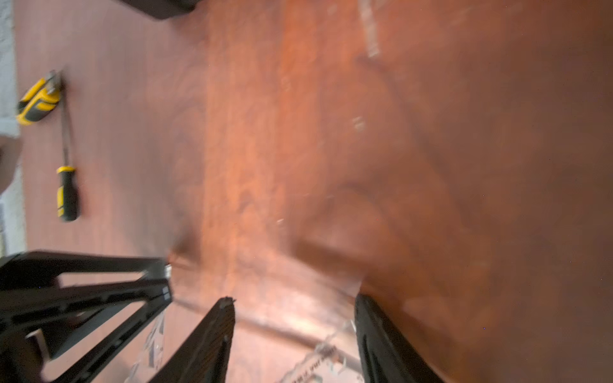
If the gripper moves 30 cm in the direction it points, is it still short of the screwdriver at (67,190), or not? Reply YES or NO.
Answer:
NO
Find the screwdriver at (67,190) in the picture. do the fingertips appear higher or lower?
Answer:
lower
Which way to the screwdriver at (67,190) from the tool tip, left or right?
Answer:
left
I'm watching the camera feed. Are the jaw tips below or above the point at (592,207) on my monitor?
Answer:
below
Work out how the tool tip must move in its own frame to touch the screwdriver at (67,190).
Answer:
left by 26.9 cm / down by 2.5 cm / forward by 15.6 cm
